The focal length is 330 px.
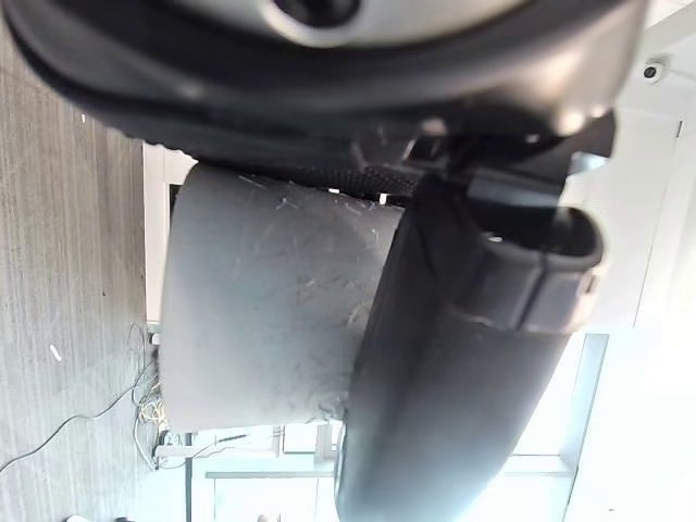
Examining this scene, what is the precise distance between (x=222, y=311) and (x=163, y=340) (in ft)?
0.05

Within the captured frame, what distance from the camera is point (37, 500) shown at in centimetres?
94.4

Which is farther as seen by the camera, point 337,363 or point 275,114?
point 337,363

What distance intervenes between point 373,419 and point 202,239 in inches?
2.22

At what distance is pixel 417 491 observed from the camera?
0.07 m

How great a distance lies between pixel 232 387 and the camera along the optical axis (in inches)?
3.20

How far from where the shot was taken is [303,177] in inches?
3.27

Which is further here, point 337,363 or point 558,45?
point 337,363

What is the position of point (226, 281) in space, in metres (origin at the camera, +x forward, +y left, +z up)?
(0.080, 0.033, -0.002)

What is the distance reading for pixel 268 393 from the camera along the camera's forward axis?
0.270 feet

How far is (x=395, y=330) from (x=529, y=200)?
0.105 ft

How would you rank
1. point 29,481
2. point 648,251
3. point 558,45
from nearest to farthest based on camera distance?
point 558,45 → point 29,481 → point 648,251

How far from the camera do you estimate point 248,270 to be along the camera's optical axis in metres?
0.08

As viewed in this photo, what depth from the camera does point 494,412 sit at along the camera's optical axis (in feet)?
0.20

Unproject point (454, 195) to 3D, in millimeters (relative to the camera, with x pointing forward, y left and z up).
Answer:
(53, -15, 13)

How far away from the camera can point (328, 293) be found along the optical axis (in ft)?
0.27

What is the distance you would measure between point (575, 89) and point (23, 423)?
1378mm

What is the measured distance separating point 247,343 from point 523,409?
0.06 m

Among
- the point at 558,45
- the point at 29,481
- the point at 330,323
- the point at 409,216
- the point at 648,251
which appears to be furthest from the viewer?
the point at 648,251

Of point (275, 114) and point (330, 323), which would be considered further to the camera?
point (330, 323)

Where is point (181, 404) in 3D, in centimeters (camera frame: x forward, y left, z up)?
(8.0, 4.4, -3.1)

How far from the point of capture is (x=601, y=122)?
52 millimetres
